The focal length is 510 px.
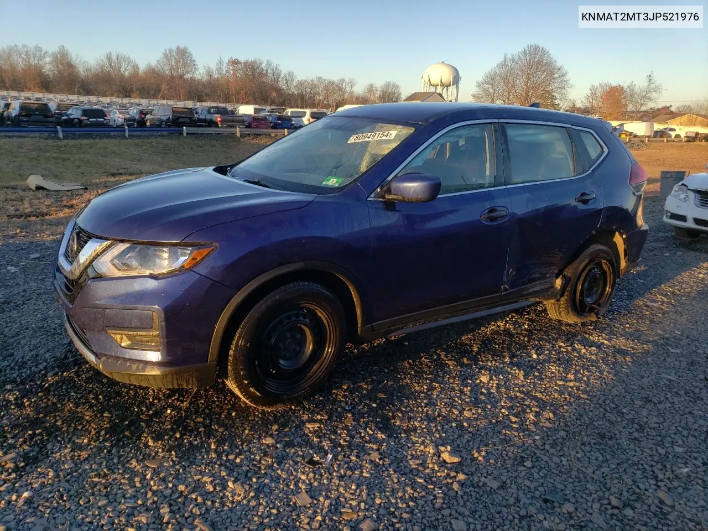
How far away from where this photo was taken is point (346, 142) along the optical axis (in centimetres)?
367

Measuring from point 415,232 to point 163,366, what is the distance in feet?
5.44

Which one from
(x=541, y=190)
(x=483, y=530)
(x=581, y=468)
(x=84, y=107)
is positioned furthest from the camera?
(x=84, y=107)

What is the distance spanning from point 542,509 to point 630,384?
1583mm

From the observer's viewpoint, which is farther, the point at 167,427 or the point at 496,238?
the point at 496,238

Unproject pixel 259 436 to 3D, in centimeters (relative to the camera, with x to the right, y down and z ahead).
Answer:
(-52, 93, 280)

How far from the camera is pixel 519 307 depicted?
411 centimetres

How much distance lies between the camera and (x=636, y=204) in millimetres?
4621

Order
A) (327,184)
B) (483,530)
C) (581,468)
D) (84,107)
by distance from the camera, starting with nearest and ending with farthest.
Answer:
(483,530), (581,468), (327,184), (84,107)

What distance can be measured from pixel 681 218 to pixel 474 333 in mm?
5272

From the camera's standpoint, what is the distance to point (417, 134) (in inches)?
134

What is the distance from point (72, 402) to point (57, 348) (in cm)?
78

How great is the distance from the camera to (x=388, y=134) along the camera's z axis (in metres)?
3.51

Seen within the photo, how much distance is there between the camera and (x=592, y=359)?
391 cm

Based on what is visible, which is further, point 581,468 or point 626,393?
point 626,393

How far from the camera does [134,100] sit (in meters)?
75.0

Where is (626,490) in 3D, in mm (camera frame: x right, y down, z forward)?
(1336, 1103, 2518)

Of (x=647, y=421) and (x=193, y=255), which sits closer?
(x=193, y=255)

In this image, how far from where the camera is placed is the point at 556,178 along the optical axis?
13.3 feet

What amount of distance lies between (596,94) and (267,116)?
162 feet

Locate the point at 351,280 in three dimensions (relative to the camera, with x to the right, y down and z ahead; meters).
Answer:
(-0.01, 0.09, 3.06)

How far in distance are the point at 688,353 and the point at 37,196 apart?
37.6ft

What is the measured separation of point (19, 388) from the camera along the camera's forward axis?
10.2ft
